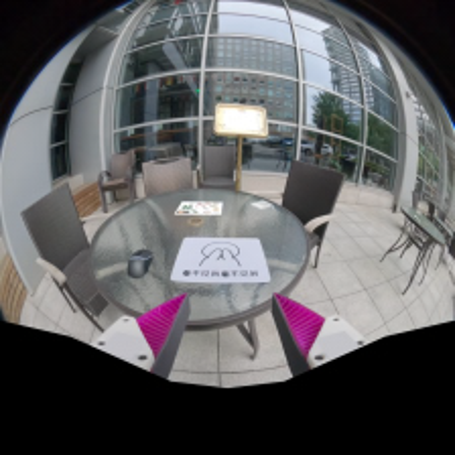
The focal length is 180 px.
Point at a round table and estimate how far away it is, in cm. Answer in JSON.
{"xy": [275, 228], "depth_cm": 69.5}
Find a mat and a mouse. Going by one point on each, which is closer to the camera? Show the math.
Mat: pixel (220, 256), depth ≈ 53.2 cm
Mouse: pixel (139, 265), depth ≈ 44.4 cm
Compare the depths: 44.4 < 53.2
Closer to the camera: mouse
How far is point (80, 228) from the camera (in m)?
0.98
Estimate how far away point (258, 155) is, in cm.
306.3
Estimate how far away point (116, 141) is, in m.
2.73
